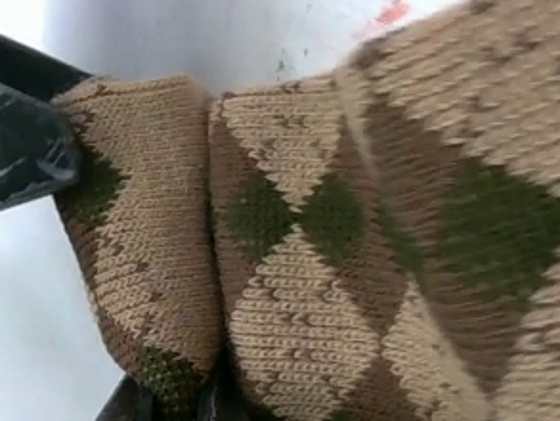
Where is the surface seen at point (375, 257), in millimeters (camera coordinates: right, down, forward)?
(13, 7, 109)

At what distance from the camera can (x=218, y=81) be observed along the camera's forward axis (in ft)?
0.516

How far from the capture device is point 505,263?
0.087 m

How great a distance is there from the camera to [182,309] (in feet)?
0.420

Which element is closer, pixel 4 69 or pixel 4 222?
pixel 4 69

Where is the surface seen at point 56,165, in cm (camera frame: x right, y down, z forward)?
(-3.8, -0.8, 12.6)

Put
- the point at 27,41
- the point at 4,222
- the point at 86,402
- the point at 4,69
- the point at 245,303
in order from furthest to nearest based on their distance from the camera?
1. the point at 4,222
2. the point at 27,41
3. the point at 86,402
4. the point at 4,69
5. the point at 245,303

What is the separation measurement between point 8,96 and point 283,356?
6.3 centimetres

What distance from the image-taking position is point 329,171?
4.55 inches

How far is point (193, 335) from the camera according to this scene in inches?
5.03

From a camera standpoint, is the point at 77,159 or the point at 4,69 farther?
the point at 4,69

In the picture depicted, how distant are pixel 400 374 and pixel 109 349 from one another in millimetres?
54

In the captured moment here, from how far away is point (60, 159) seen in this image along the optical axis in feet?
0.414

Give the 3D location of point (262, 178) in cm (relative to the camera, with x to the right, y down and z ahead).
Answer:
(-0.3, -0.5, 12.3)

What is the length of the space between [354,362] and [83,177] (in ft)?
0.191

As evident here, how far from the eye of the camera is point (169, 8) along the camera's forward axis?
0.171m

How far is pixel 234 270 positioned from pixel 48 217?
0.128 metres

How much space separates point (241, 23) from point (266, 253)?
0.168 ft

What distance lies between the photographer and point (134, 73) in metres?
0.185

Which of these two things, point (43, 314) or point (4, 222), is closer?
point (43, 314)

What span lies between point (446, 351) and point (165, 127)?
2.51 inches

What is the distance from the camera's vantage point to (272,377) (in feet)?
0.402

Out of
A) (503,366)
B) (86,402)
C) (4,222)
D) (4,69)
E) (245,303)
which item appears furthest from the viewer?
(4,222)
